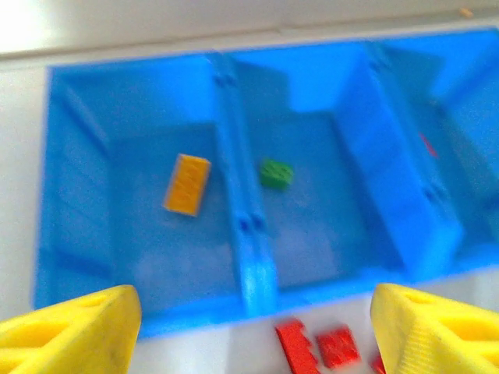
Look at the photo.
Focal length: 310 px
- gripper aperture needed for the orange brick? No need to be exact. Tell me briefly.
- 0.03 m or so.
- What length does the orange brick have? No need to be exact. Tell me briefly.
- 0.06 m, roughly.
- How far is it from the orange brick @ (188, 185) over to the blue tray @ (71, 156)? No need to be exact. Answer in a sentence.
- I get 0.11 m.
